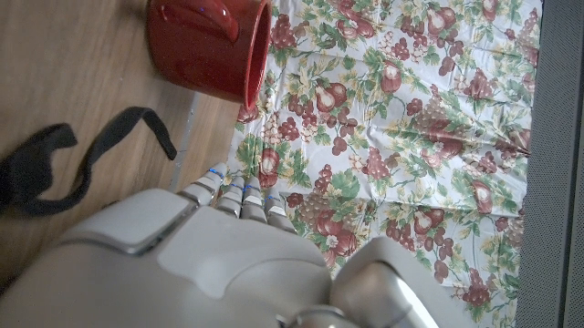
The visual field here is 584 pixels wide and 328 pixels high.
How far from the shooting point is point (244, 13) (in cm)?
14.7

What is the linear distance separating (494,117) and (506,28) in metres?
0.26

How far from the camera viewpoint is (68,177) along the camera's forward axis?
0.379 feet

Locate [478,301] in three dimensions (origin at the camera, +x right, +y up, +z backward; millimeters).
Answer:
(518, -333, -550)

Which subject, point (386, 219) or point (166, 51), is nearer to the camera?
point (166, 51)

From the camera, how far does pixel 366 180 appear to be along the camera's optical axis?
54.1 centimetres

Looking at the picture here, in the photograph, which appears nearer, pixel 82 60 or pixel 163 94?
pixel 82 60

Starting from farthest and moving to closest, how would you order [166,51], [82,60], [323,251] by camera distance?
[323,251], [166,51], [82,60]

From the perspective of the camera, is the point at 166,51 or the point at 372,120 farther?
the point at 372,120

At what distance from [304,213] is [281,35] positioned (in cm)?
44.4

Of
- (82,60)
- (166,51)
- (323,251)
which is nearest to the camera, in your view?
(82,60)

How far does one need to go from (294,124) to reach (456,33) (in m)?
0.56

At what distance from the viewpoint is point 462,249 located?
1.870 feet

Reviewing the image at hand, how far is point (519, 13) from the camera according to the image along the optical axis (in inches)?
24.67

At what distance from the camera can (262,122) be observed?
53.5 centimetres

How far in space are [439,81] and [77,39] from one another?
2.524ft

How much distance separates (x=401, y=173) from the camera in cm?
56.2

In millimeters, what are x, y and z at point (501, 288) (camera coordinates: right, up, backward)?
(593, -307, -562)

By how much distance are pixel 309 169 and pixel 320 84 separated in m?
0.22

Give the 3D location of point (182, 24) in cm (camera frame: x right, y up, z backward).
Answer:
(-7.6, 9.6, -14.6)

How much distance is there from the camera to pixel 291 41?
1.772 ft

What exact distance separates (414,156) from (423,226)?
7.19 inches

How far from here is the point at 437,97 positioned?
0.57 m
